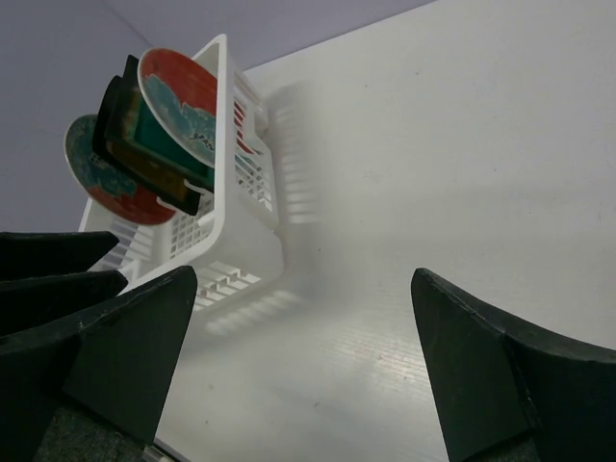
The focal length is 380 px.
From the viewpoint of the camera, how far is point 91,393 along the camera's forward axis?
0.271ft

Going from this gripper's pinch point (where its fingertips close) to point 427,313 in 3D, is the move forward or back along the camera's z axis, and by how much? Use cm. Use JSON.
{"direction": "back", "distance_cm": 1.9}

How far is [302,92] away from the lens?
2.164 feet

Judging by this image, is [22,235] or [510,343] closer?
[510,343]

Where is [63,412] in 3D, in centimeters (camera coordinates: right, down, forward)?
(-5.0, 3.6, 7.3)

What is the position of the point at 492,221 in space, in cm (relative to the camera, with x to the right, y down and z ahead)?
(17.0, -0.6, 36.4)

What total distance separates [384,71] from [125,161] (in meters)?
0.397

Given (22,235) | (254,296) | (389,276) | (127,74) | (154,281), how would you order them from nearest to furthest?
(154,281)
(22,235)
(389,276)
(254,296)
(127,74)

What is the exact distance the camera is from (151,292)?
4.40 inches

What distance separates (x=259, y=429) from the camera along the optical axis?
0.411 m

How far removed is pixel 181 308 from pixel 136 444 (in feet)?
0.146

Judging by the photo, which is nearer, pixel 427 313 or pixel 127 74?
pixel 427 313

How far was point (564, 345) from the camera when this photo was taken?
0.248 feet

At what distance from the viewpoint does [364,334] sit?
0.390 m

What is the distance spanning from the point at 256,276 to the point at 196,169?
0.729 feet

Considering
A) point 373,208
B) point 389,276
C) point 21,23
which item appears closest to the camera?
point 389,276

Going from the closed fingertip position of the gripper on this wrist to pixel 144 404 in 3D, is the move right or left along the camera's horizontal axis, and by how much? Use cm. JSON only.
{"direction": "left", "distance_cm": 4.3}

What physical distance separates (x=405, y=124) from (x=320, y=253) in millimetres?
199

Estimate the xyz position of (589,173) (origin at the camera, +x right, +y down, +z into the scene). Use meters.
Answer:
(0.243, -0.049, 0.333)

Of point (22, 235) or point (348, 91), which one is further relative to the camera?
point (348, 91)

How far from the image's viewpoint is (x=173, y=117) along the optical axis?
48.6 cm

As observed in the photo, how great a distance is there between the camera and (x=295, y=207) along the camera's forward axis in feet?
1.763

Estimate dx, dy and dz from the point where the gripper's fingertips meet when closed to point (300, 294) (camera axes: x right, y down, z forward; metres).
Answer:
(-0.013, 0.061, 0.313)

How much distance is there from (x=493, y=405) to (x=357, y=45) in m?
0.645

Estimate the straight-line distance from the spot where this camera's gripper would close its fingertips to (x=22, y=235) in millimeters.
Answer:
251

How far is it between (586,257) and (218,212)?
33.3cm

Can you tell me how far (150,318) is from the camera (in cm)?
11.0
